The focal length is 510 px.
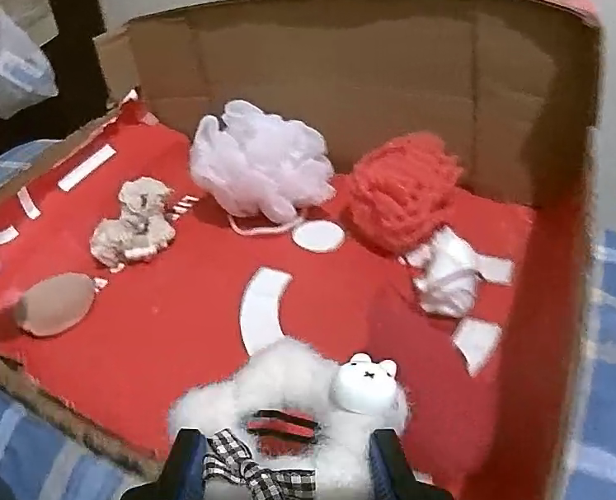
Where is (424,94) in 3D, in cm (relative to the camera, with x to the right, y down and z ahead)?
(7.5, -10.1, 31.2)

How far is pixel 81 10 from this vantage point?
145.5cm

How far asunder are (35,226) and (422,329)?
28.1 centimetres

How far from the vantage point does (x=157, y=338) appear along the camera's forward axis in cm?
26.1

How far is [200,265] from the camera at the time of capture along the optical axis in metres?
0.31

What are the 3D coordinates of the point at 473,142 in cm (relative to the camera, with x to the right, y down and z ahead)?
(10.7, -7.1, 31.4)

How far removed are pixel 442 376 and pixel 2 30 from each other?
4.751ft

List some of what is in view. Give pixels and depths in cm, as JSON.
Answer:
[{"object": "white fluffy scrunchie", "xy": [288, 416], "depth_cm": 12.1}, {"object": "white wad", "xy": [444, 272], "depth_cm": 24.8}, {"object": "box", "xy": [205, 317], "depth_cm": 26.9}]

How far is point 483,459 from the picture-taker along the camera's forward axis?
0.16 metres

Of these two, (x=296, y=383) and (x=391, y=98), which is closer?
(x=296, y=383)

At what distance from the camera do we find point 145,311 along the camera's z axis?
0.28 m

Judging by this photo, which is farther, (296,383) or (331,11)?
(331,11)

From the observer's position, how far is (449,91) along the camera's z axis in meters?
0.30

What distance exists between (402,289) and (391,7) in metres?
0.17

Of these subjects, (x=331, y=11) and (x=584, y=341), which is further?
(x=331, y=11)

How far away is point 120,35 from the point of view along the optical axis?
1.249ft

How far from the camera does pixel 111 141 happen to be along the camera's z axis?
39.5 cm

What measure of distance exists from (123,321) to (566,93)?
29.1 centimetres
